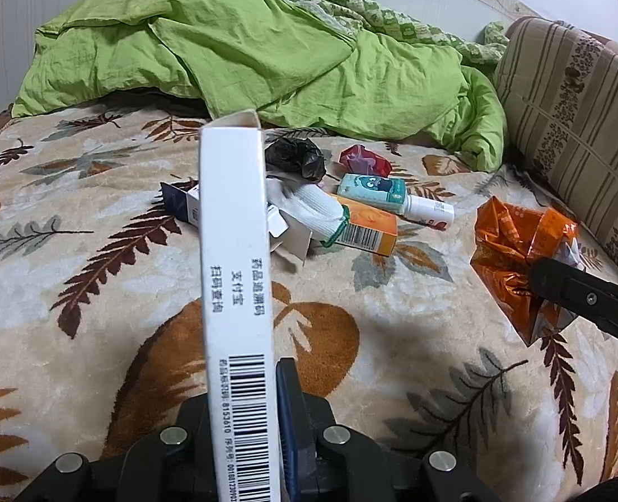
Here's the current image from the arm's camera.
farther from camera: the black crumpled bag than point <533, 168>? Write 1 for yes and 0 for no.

0

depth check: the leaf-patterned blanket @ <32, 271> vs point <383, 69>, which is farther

point <383, 69>

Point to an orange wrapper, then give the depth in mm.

<516, 254>, 150mm

